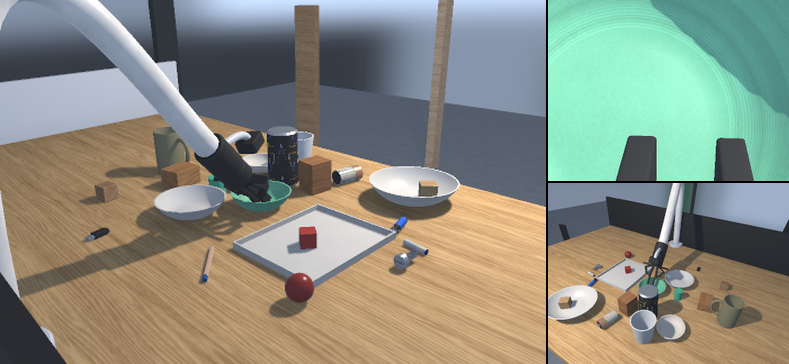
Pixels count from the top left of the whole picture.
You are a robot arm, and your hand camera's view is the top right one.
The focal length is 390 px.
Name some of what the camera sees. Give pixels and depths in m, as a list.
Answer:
- bowl [611, 66]: 0.128 m

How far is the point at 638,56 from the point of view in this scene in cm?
13.0

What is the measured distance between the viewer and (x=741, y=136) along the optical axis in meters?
0.12

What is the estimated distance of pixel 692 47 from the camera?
0.13 metres

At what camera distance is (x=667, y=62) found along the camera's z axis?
0.428 ft

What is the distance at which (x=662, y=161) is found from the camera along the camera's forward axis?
12.2 centimetres

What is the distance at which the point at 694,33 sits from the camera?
131 mm

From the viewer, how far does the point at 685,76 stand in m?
0.13
